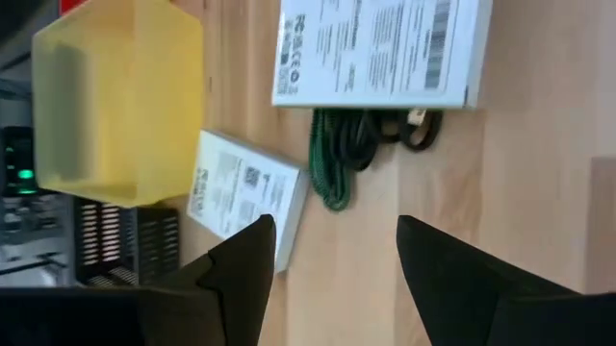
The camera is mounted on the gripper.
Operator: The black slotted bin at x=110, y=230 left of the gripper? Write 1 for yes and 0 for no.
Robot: 1
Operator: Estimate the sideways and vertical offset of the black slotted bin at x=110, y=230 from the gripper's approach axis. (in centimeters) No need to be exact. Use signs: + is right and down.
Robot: -26, 14
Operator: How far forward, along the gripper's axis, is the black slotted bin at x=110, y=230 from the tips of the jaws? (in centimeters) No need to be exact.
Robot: 25
